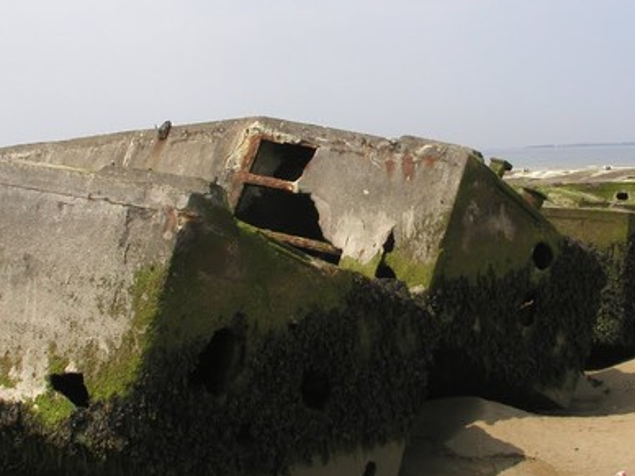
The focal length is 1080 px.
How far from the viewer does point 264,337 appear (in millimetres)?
5024

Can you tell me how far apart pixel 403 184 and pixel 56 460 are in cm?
307

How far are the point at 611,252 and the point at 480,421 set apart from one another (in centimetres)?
302

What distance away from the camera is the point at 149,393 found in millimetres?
4644

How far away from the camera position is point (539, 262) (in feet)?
24.6

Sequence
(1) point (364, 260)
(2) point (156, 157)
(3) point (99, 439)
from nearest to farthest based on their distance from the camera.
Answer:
(3) point (99, 439), (1) point (364, 260), (2) point (156, 157)

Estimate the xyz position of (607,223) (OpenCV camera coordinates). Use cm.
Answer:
(253, -13, 928)

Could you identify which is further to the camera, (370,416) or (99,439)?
(370,416)

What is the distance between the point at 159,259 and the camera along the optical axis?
4.68 metres

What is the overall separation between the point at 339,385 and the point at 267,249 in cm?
83

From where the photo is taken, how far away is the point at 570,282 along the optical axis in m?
7.66

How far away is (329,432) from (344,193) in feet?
7.28

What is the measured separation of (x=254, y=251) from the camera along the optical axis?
4.96m

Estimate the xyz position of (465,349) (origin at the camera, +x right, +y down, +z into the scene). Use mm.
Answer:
(962, 724, 6966)

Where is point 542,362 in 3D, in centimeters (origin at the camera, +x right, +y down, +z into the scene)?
(160, 88, 759)

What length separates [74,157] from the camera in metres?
9.35

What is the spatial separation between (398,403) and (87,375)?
5.70 feet

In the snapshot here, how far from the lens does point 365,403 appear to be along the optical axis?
5.48 meters

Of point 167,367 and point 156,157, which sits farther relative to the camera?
point 156,157

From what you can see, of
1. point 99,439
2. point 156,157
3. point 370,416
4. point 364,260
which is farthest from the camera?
point 156,157

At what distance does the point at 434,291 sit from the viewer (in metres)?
6.65

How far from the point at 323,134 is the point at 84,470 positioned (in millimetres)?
3273

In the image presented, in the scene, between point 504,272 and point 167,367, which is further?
point 504,272
